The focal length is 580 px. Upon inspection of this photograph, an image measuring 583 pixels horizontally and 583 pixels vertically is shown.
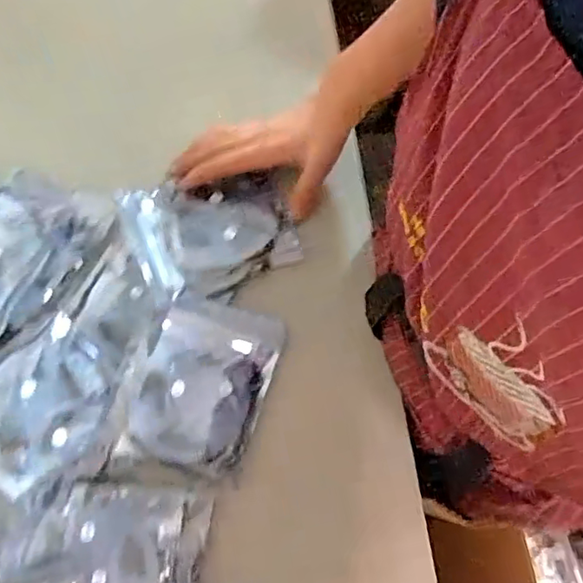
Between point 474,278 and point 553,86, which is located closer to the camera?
point 553,86

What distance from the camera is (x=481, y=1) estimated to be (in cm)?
25.0

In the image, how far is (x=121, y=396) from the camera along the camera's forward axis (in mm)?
487

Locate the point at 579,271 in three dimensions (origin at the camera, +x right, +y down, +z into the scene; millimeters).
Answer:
(110, -7, 223)

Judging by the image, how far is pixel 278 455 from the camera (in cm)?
50.3

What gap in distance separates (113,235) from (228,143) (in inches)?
5.48

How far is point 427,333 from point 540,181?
0.132 meters

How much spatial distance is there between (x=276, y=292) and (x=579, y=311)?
0.327 meters

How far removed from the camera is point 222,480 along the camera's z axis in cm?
48.3

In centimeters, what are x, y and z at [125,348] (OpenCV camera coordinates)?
(-14.3, 4.9, 49.9)

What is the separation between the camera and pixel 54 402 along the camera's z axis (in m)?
0.481

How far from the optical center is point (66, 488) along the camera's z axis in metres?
0.454

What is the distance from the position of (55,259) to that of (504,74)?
43.7 cm

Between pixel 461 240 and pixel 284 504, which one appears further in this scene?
pixel 284 504

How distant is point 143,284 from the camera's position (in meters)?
0.529

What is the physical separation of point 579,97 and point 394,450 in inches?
14.76

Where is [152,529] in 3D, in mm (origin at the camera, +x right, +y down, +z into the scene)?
(-108, 185, 452)

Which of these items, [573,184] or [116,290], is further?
[116,290]

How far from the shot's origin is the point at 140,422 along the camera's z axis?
47.9cm

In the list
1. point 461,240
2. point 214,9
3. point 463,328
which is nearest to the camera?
point 461,240

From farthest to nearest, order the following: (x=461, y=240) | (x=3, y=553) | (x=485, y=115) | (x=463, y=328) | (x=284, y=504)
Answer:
(x=284, y=504) > (x=3, y=553) > (x=463, y=328) > (x=461, y=240) > (x=485, y=115)

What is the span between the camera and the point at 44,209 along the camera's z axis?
0.556 meters

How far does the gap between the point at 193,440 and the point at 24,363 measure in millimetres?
158
